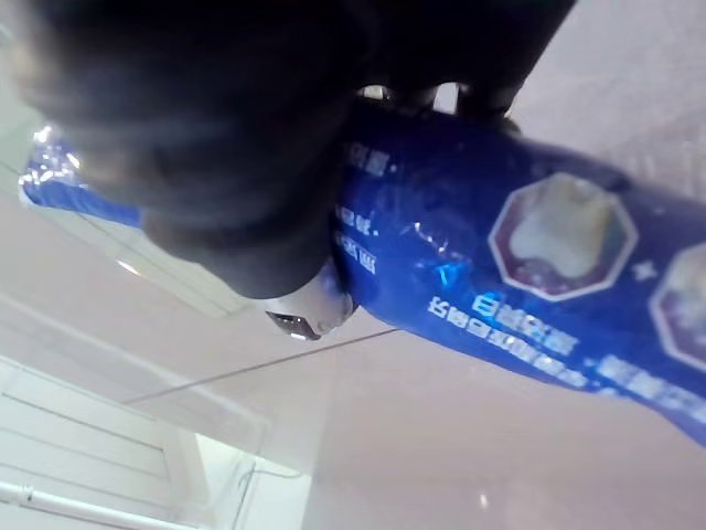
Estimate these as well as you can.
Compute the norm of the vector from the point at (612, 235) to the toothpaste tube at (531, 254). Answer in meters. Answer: about 0.015 m
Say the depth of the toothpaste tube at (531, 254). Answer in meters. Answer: about 0.071 m
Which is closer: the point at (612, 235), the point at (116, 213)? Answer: the point at (612, 235)
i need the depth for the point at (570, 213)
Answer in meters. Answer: about 0.070 m
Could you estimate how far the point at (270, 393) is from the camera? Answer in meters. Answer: about 0.706 m
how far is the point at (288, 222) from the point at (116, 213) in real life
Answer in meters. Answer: about 0.081 m
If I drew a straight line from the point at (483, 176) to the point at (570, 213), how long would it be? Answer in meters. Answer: about 0.019 m
